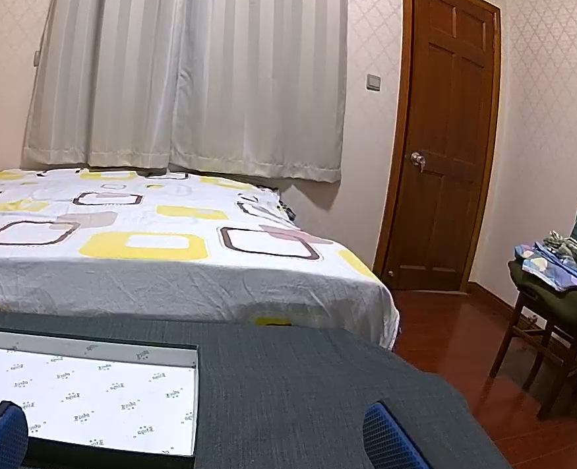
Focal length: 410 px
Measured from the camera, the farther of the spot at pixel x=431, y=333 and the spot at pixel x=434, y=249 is the spot at pixel x=434, y=249.
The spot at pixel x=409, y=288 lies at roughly 2.6 m from the camera.
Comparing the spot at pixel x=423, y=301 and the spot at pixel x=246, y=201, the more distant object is the spot at pixel x=423, y=301.
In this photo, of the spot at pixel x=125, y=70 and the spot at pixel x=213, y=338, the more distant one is the spot at pixel x=125, y=70.
